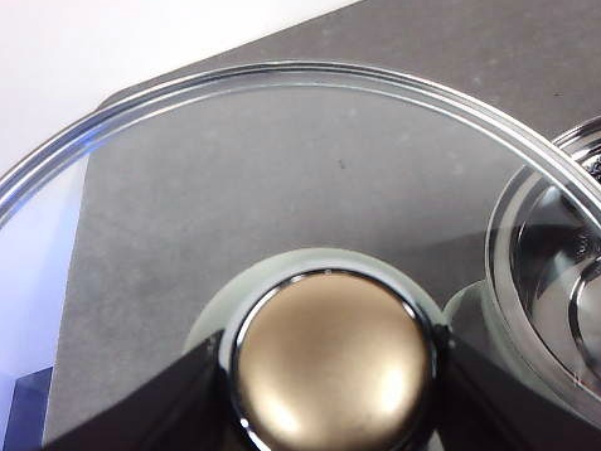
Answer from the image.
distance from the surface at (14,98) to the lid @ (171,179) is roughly 31.1 cm
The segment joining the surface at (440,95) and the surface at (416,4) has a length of 65.5 cm.
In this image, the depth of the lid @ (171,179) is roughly 74.2 cm.
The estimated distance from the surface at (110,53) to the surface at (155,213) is 27.9 cm.
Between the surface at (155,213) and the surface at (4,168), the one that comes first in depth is the surface at (155,213).
